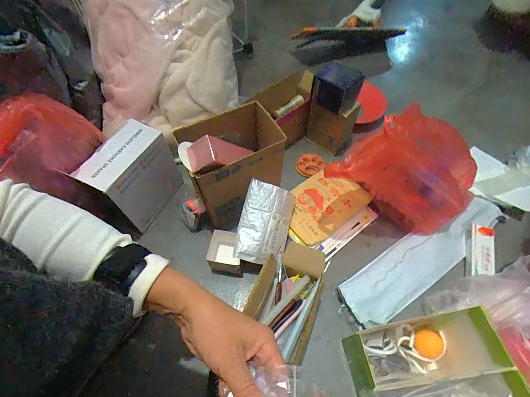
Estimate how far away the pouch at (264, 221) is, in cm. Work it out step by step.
Endpoints: (274, 185), (254, 263)
True size ≈ 15.1 cm
Size in the image = √((274 - 254)² + (263 - 185)²) = 81 px
Focal length ≈ 260 px
Distance from the camera = focal length × true size / size in the image = 260 × 15.1 / 81 = 48.5 cm
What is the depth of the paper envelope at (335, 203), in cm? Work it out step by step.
Endpoints: (291, 237), (357, 184)
True size ≈ 18.7 cm
Size in the image = √((357 - 291)² + (237 - 184)²) = 85 px
Distance from the camera = focal length × true size / size in the image = 260 × 18.7 / 85 = 57.2 cm
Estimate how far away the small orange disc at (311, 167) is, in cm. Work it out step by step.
Endpoints: (297, 172), (321, 157)
True size ≈ 7.2 cm
Size in the image = √((321 - 297)² + (172 - 157)²) = 28 px
Distance from the camera = focal length × true size / size in the image = 260 × 7.2 / 28 = 66.9 cm
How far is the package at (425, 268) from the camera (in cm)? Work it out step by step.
Endpoints: (351, 312), (494, 204)
True size ≈ 35.7 cm
Size in the image = √((494 - 351)² + (312 - 204)²) = 179 px
Distance from the camera = focal length × true size / size in the image = 260 × 35.7 / 179 = 51.9 cm
